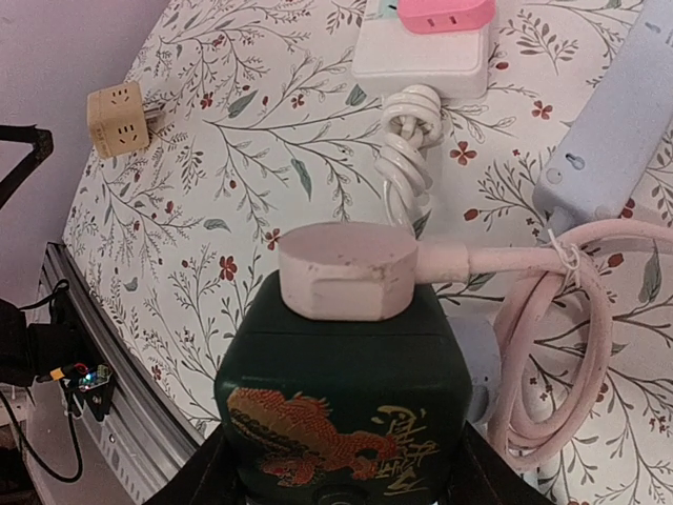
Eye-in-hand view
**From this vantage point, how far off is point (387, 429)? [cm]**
Approximately 6.9 cm

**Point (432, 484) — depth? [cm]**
Approximately 6.5 cm

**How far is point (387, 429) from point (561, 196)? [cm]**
Approximately 12.8 cm

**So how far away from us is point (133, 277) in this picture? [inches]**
Approximately 12.4 in

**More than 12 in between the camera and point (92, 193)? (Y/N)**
Y

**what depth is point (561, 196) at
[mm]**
Approximately 138 mm

